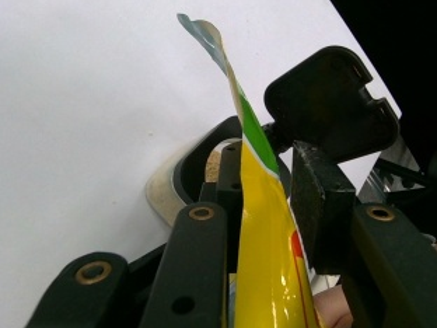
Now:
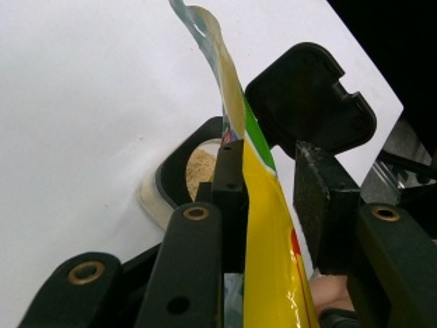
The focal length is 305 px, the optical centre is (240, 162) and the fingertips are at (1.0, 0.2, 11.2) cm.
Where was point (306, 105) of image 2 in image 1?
[328, 109]
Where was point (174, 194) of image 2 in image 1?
[193, 192]
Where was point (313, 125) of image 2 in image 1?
[328, 128]
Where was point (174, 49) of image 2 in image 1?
[185, 46]
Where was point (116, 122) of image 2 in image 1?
[127, 117]
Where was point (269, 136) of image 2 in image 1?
[284, 137]
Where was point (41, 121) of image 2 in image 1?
[49, 112]
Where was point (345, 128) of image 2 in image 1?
[366, 132]
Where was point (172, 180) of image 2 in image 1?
[193, 178]
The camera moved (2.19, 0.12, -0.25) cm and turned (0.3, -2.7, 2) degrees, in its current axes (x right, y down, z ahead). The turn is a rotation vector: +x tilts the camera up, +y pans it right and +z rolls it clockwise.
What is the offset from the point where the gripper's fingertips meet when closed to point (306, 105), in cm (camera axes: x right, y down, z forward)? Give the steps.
Match in image 1: (328, 109)
Lens distortion: small
With the camera's turn undone = (328, 109) rotated by (-0.3, 2.7, -2) degrees = (342, 107)
Shift in x = 342 - 306 = 36 px
Pixels from centre = 342 - 240 = 102 px
Depth = (focal length * move right - pixels from centre * move ahead) / shift = (305 * 2.19 - 102 * (-0.25)) / 36 = (667.95 - (-25.5)) / 36 = 693.45 / 36 = 19.3 cm
Right of the camera = (x - centre x) * depth / focal length = (306 - 240) * 19.3 / 305 = 4.2 cm
Down from the camera = (y - centre y) * depth / focal length = (105 - 162) * 19.3 / 305 = -3.6 cm
Offset = (right, down, depth) - fingertips = (4.2, -3.6, 19.3) - (1.0, 0.2, 11.2) = (3.2, -3.8, 8.1) cm
Between the fingers? no
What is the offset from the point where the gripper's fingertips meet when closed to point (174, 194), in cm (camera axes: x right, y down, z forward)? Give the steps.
Match in image 1: (193, 192)
Lens distortion: small
With the camera's turn undone = (193, 192) rotated by (-0.3, 2.7, -2) degrees = (209, 195)
Shift in x = 209 - 174 = 35 px
Pixels from centre = 209 - 240 = -31 px
Depth = (focal length * move right - pixels from centre * move ahead) / shift = (305 * 2.19 - (-31) * (-0.25)) / 35 = (667.95 - 7.75) / 35 = 660.2 / 35 = 18.9 cm
Right of the camera = (x - centre x) * depth / focal length = (174 - 240) * 18.9 / 305 = -4.1 cm
Down from the camera = (y - centre y) * depth / focal length = (194 - 162) * 18.9 / 305 = 2.0 cm
Offset = (right, down, depth) - fingertips = (-4.1, 2.0, 18.9) - (1.0, 0.2, 11.2) = (-5.1, 1.8, 7.7) cm
Between the fingers? no
